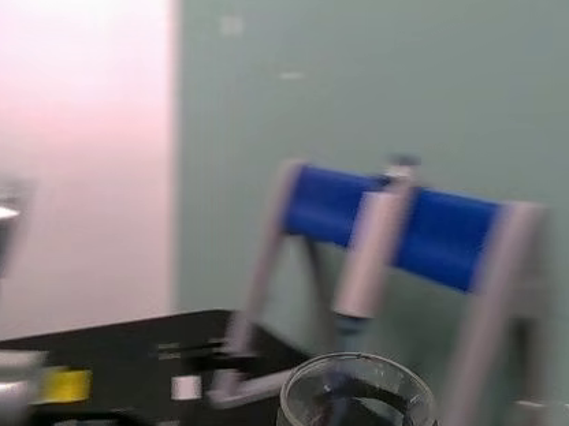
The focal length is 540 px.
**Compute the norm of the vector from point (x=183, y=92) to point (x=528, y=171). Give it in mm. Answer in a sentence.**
As the crow flies, point (x=183, y=92) to point (x=528, y=171) is 738 millimetres.

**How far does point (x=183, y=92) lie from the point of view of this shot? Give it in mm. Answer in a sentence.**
As far as I can tell, point (x=183, y=92) is 1042 millimetres from the camera.

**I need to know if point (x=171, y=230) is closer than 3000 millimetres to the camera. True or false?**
true

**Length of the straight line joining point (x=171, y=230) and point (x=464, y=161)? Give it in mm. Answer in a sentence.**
The segment joining point (x=171, y=230) and point (x=464, y=161) has a length of 735 millimetres.

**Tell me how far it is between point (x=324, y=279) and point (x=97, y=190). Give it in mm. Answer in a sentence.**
A string stretched from point (x=324, y=279) to point (x=97, y=190) would measure 580 millimetres.

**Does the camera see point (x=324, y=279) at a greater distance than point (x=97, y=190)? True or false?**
false

